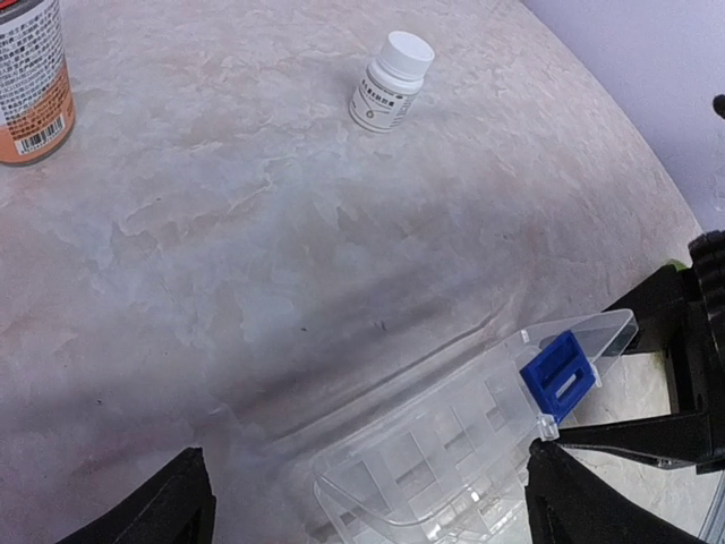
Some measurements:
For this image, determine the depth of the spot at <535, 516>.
Approximately 8.4 cm
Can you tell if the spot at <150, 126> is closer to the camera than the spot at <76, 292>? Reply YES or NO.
NO
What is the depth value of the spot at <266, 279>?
Approximately 17.1 cm
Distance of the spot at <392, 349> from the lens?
Approximately 17.9 cm
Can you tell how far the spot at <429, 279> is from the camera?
Approximately 20.4 cm
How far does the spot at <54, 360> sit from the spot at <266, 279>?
Approximately 9.8 cm
